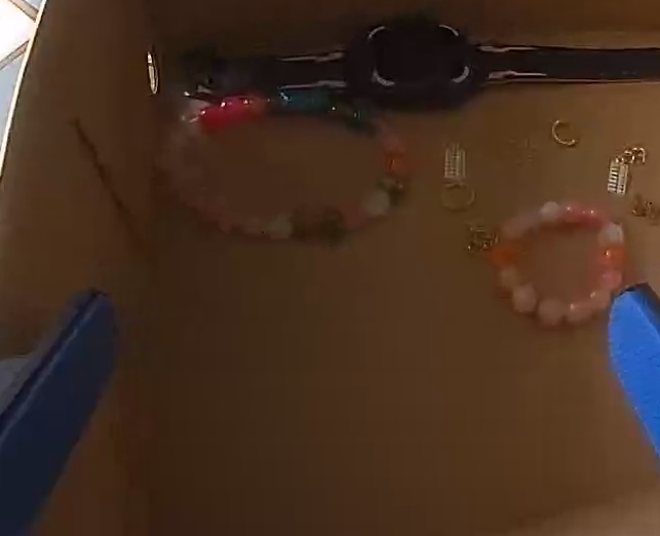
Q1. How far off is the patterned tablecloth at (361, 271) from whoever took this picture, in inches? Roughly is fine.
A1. no patterned tablecloth in view

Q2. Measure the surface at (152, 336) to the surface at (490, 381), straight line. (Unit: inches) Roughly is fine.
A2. 5 in

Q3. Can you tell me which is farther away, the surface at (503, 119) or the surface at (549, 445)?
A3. the surface at (503, 119)

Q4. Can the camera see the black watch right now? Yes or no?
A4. yes

